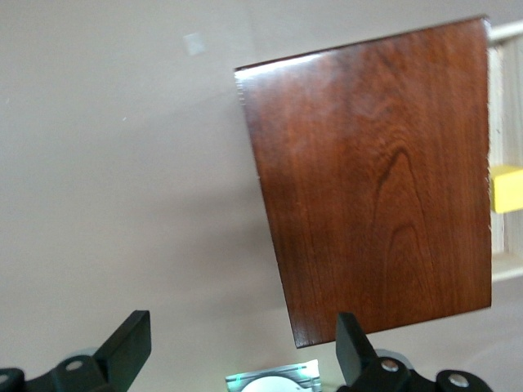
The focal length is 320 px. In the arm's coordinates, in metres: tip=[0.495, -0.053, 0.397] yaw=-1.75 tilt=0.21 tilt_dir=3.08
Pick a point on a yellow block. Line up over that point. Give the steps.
Yellow block: at (505, 177)
Spot straight below the gripper: (252, 168)
Offset right in the picture ≈ 0.324 m
Offset up in the picture ≈ 0.014 m, ignoring height (the point only appears below the landing spot because of the viewpoint)
Picture right, in the arm's axes = (cos(yaw), sin(yaw)) = (cos(-1.75), sin(-1.75)) = (-0.178, -0.984)
Picture up, in the arm's axes = (-sin(yaw), cos(yaw)) = (0.984, -0.178)
Move = offset right × picture right + offset up × picture up = 0.324 × (-0.178, -0.984) + 0.014 × (0.984, -0.178) = (-0.044, -0.321) m
Goal = tip + move = (0.495, -0.053) + (-0.044, -0.321) = (0.451, -0.374) m
Distance to move = √((-0.044)² + (-0.321)²) = 0.324 m
Lined up to begin with (within 0.02 m)? 0.324 ≥ 0.02, so no
